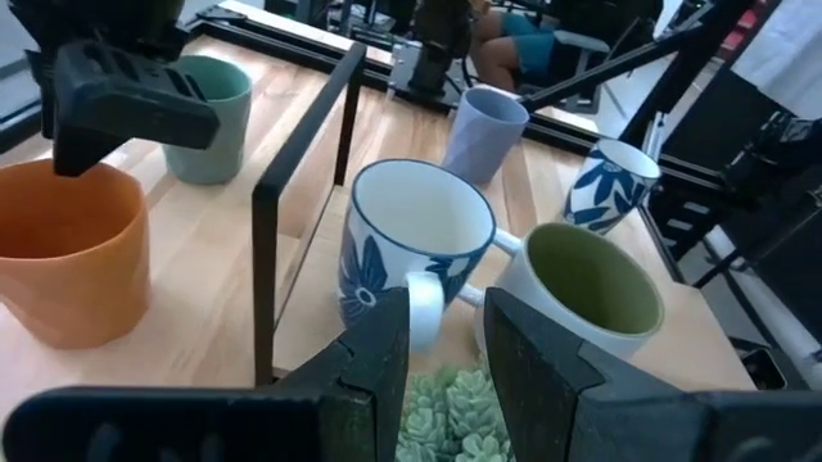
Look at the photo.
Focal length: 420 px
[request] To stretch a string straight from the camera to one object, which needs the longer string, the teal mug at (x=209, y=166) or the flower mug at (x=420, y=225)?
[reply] The teal mug.
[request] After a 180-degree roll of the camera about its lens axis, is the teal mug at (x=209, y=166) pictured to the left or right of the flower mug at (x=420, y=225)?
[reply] Right.
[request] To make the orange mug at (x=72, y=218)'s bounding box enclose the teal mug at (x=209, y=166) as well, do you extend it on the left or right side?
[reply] Right.
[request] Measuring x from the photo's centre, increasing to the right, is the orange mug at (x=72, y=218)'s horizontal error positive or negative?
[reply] Negative.
